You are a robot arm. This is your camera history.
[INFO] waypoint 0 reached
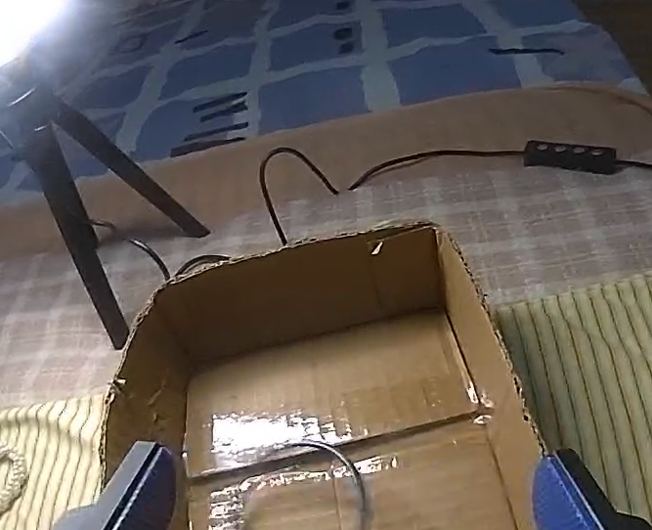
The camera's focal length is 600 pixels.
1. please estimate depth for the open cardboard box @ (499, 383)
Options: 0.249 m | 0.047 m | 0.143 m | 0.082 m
0.249 m
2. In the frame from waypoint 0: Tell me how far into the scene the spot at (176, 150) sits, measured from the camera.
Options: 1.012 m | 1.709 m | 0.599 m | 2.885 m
0.599 m
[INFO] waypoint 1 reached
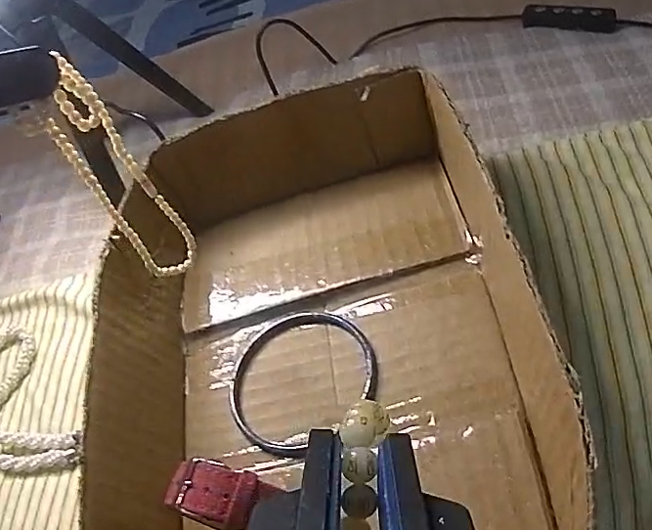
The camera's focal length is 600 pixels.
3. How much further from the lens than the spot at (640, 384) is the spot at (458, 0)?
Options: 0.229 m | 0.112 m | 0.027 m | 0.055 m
0.229 m
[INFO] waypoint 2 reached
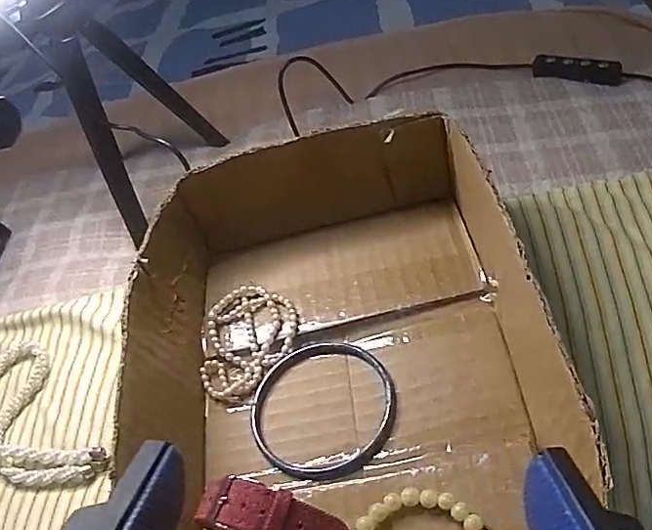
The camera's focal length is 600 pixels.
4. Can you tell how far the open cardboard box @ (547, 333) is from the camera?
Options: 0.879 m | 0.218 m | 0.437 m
0.218 m
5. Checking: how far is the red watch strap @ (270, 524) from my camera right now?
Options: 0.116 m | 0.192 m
0.192 m
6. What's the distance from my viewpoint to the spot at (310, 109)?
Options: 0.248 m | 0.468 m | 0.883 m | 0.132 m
0.468 m
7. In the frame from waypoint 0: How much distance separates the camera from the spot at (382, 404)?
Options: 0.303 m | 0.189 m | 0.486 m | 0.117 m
0.303 m
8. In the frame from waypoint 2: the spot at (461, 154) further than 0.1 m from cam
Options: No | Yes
Yes
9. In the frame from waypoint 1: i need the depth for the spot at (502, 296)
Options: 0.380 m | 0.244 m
0.244 m
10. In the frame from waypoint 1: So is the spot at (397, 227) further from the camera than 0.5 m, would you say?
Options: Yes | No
No
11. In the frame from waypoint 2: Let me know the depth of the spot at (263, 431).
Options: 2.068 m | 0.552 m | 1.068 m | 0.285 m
0.285 m
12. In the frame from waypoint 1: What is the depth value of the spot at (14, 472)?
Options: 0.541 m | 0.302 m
0.302 m
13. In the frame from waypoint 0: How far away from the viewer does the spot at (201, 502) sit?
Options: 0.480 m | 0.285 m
0.285 m
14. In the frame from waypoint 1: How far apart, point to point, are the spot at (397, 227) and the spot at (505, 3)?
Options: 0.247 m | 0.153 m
0.247 m
